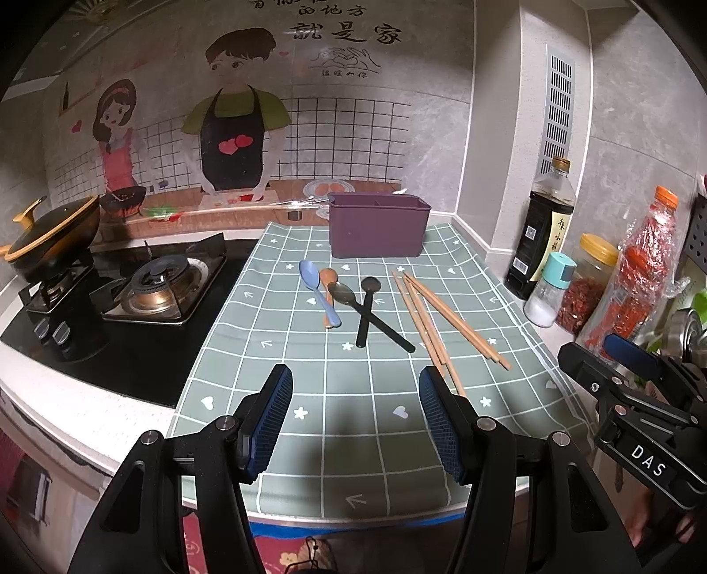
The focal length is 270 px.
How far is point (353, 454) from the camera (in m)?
0.21
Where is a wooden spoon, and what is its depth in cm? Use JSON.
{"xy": [327, 276], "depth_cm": 44.6}
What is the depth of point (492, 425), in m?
0.07
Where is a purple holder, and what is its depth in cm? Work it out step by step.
Pixel: (366, 224)
Endpoints: (329, 225), (426, 225)
Size in the image = 426 - 329 = 97 px
Physical size ≈ 18.3 cm
Distance = focal length · physical size / size in the image = 270 · 18.3 / 97 = 50.9 cm
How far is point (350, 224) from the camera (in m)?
0.47
